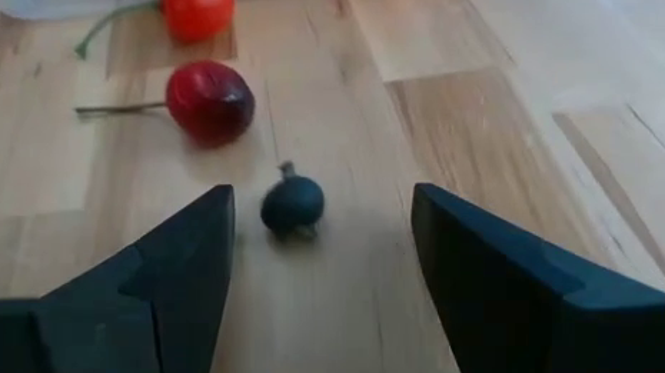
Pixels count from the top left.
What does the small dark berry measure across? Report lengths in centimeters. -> about 1.4 cm
